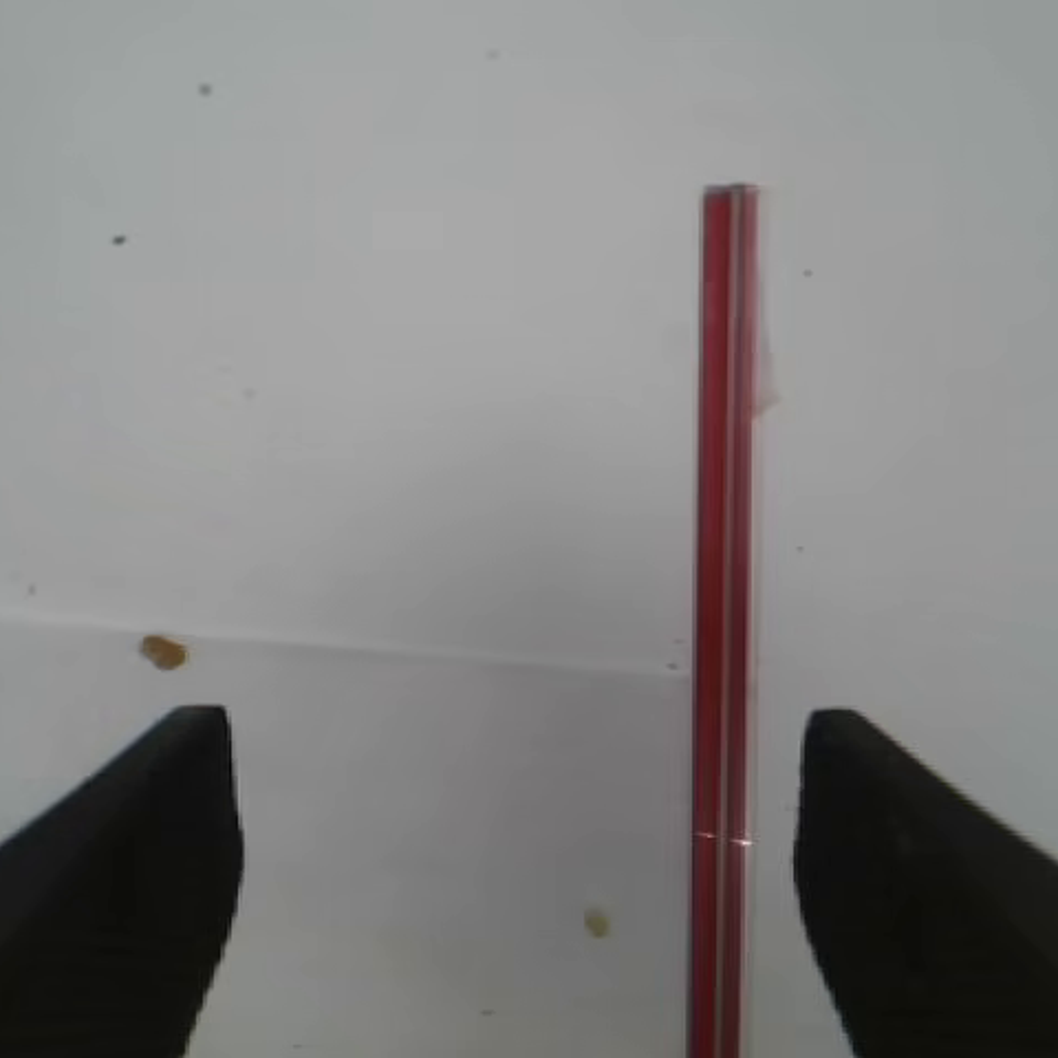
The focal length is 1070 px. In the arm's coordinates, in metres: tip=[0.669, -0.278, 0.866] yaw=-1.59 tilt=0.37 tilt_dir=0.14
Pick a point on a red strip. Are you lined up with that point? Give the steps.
Red strip: pixel (730, 208)
Going straight down, the gripper lands at: (542, 652)
Gap right in the image ≈ 0.035 m
Gap up in the image ≈ 0.088 m
Image right, in the arm's axes = (cos(yaw), sin(yaw)) = (cos(-1.59), sin(-1.59)) = (-0.019, -1.000)
Image up, in the arm's axes = (-sin(yaw), cos(yaw)) = (1.000, -0.019)
Move = gap right × image right + gap up × image up = 0.035 × (-0.019, -1.000) + 0.088 × (1.000, -0.019) = (0.087, -0.037) m
Goal = tip + move = (0.669, -0.278) + (0.087, -0.037) = (0.756, -0.315) m
Length of the move = √(0.087² + (-0.037)²) = 0.095 m
Lined up (within 0.02 m)? 0.095 ≥ 0.02, so no
